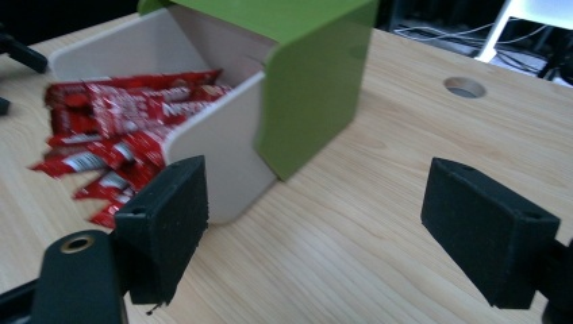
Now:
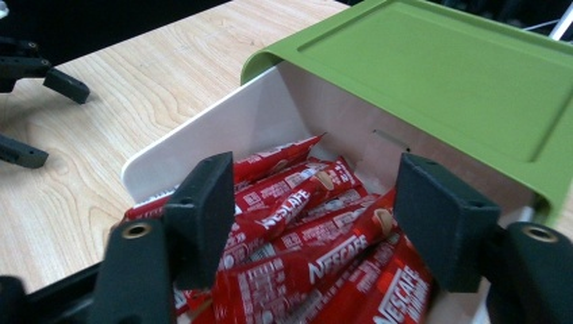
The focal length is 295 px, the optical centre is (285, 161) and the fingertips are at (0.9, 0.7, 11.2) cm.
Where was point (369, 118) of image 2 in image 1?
[239, 46]
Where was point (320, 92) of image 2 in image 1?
[208, 31]
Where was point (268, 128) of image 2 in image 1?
[171, 57]
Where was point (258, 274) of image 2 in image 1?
[125, 99]
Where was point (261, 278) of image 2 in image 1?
[127, 102]
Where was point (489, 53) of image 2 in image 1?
out of view
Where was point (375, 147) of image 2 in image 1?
[246, 69]
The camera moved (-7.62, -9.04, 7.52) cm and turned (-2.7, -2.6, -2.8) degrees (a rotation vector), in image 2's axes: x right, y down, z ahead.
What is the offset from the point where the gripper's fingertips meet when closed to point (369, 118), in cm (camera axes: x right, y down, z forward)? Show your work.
In image 1: (239, 46)
Lens distortion: small
Corrected for the turn = (239, 46) rotated by (2.7, 2.6, 2.8) degrees = (258, 29)
Parallax in x = 258 - 369 = -111 px
Pixels from centre = 258 - 285 = -27 px
Depth = (focal length * move right - pixels from centre * move ahead) / parallax = (295 * (-7.62) - (-27) * 7.52) / (-111) = (-2247.9 - (-203.04)) / (-111) = -2044.86 / (-111) = 18.4 cm
Right of the camera = (x - centre x) * depth / focal length = (369 - 285) * 18.4 / 295 = 5.2 cm
Down from the camera = (y - centre y) * depth / focal length = (118 - 161) * 18.4 / 295 = -2.7 cm
From the fingertips = (right, down, depth) - fingertips = (5.2, -2.7, 18.4) - (0.9, 0.7, 11.2) = (4.3, -3.4, 7.2) cm
Is that point where the fingertips would close? no
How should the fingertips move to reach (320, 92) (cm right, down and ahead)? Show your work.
In image 1: (208, 31)
Lens distortion: small
Corrected for the turn = (208, 31) rotated by (2.7, 2.6, 2.8) degrees = (227, 12)
Parallax in x = 227 - 320 = -93 px
Pixels from centre = 227 - 285 = -58 px
Depth = (focal length * move right - pixels from centre * move ahead) / parallax = (295 * (-7.62) - (-58) * 7.52) / (-93) = (-2247.9 - (-436.16)) / (-93) = -1811.74 / (-93) = 19.5 cm
Right of the camera = (x - centre x) * depth / focal length = (320 - 285) * 19.5 / 295 = 2.3 cm
Down from the camera = (y - centre y) * depth / focal length = (92 - 161) * 19.5 / 295 = -4.6 cm
From the fingertips = (right, down, depth) - fingertips = (2.3, -4.6, 19.5) - (0.9, 0.7, 11.2) = (1.4, -5.3, 8.3) cm
Is that point where the fingertips would close? no
